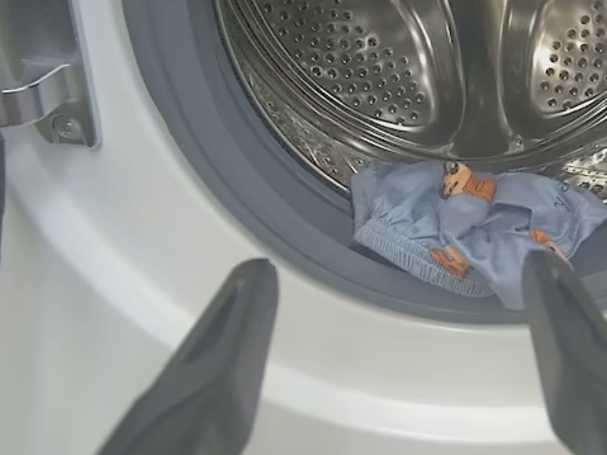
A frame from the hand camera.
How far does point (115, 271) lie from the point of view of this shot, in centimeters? 34.8 centimeters
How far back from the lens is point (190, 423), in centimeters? 8.0 centimeters
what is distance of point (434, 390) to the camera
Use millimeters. 370 millimeters
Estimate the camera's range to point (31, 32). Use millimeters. 280 millimeters
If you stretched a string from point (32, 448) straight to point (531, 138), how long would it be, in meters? 0.524 meters
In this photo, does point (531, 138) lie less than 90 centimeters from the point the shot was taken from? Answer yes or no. yes
